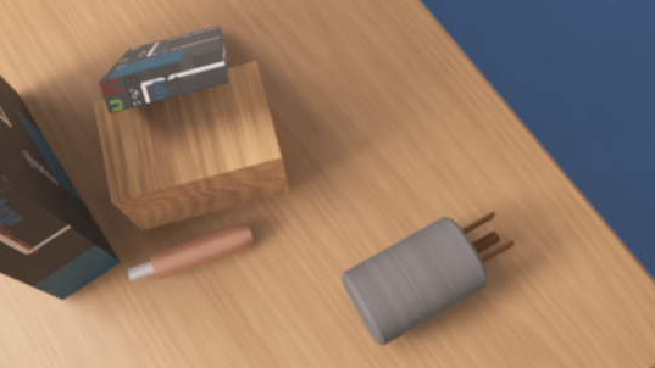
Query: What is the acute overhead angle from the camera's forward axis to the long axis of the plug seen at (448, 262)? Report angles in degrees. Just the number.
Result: 64
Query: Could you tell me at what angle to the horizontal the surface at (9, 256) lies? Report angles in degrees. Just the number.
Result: 90
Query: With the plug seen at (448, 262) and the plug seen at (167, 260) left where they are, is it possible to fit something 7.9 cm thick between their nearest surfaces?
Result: No
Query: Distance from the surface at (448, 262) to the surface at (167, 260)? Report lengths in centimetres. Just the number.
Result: 10.9
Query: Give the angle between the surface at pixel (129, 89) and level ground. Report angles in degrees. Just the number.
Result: 34
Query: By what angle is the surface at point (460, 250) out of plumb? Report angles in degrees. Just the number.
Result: 90
